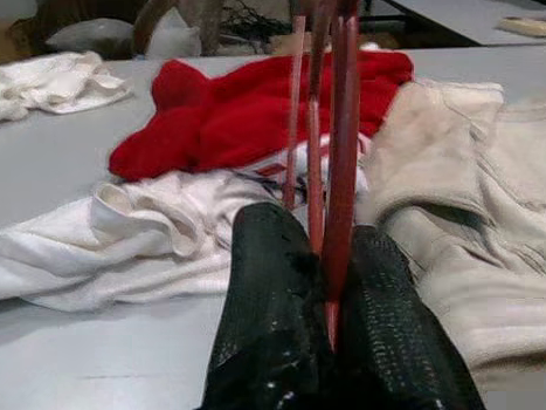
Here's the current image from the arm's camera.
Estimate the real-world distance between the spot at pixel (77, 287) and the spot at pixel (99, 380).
~7.0 cm
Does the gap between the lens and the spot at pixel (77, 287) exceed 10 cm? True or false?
true
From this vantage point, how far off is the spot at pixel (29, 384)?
~24.2 cm
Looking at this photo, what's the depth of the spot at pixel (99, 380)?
~24.2 cm
